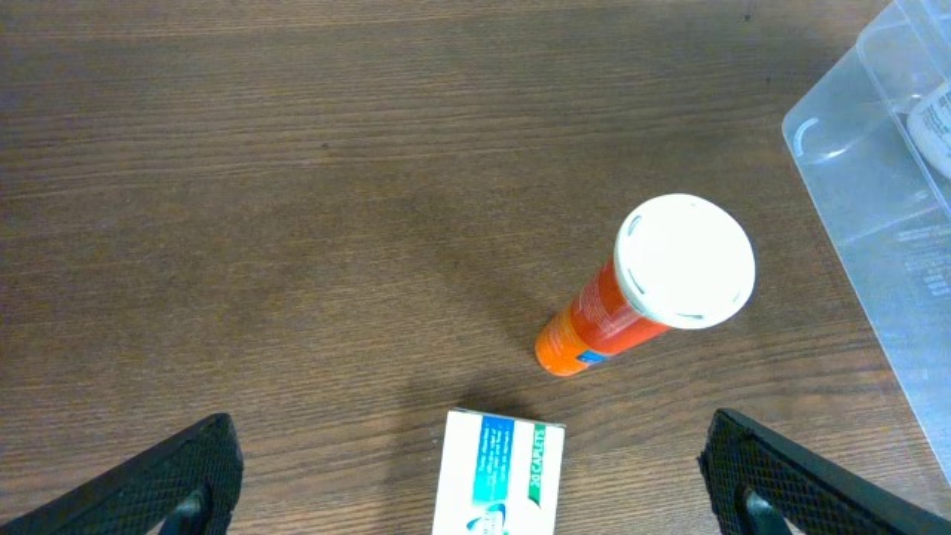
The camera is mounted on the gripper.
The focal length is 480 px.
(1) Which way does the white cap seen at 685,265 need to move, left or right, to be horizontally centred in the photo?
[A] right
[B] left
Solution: B
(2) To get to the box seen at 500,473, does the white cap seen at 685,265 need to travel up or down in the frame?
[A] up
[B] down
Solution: B
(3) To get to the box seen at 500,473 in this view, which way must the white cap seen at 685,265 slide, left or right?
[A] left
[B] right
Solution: A
